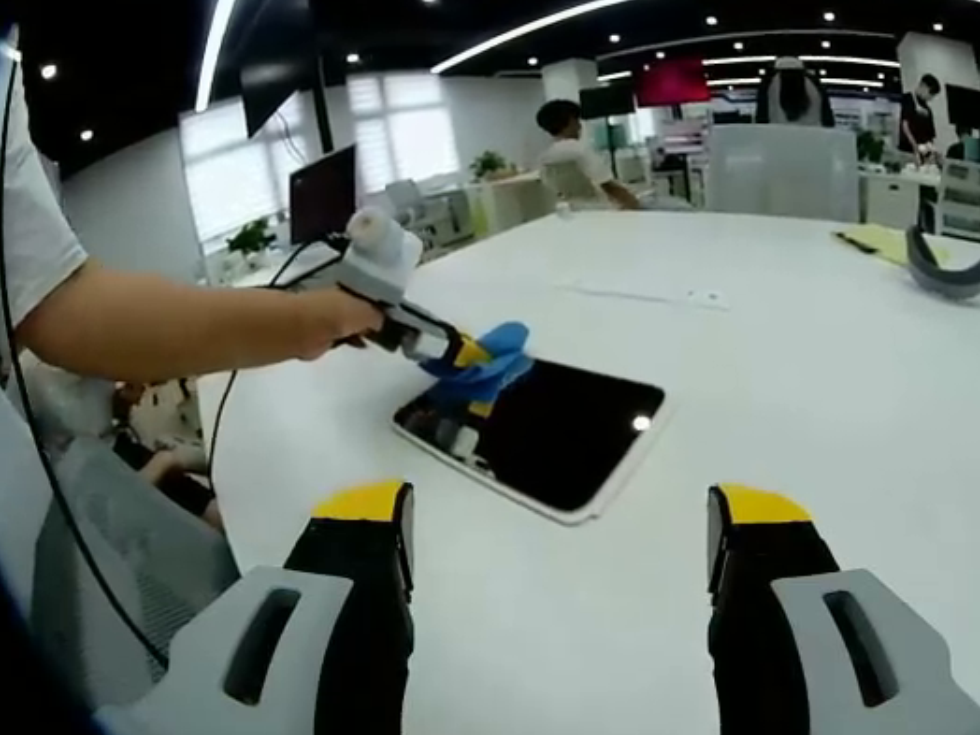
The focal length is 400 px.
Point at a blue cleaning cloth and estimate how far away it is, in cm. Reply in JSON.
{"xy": [479, 382], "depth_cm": 39.5}
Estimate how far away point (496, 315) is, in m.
0.582
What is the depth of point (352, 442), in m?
0.341
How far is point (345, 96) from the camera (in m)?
3.909
